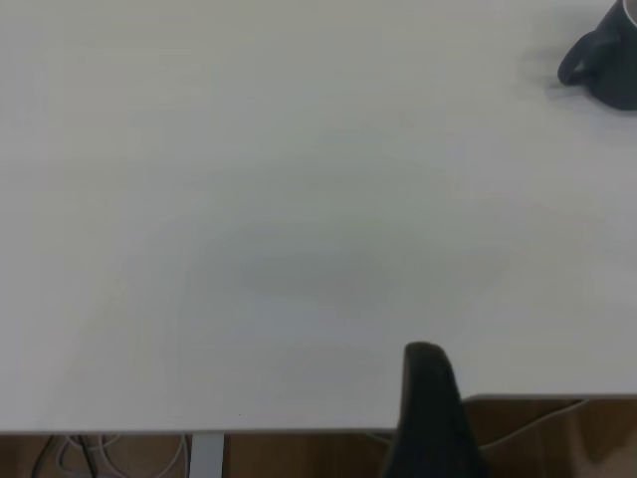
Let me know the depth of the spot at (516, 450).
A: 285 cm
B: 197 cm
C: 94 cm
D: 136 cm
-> D
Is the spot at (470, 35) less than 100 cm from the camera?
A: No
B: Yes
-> B
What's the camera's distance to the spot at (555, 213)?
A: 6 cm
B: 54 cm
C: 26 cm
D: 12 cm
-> B
